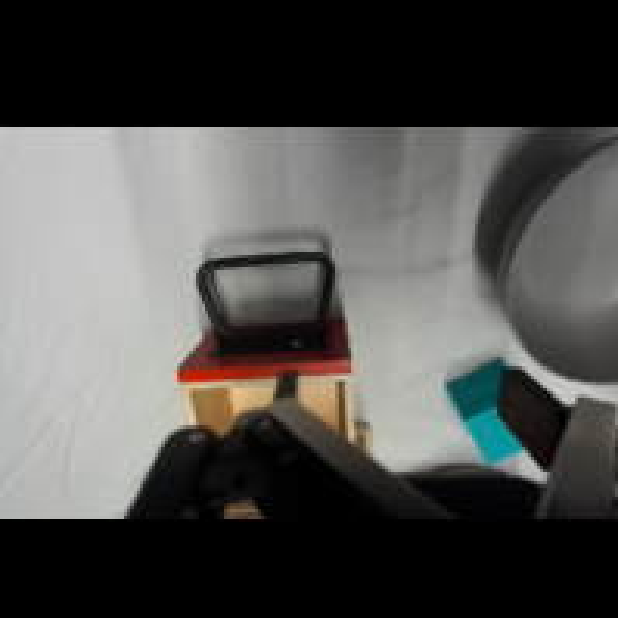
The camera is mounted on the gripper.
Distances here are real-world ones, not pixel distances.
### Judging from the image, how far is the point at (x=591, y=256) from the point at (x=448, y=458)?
23.1 cm

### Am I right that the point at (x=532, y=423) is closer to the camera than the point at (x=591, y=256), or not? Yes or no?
yes

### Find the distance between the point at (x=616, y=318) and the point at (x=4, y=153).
48.7 cm

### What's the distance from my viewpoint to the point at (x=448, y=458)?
38.1 cm

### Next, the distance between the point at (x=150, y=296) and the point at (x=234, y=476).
25.8 cm

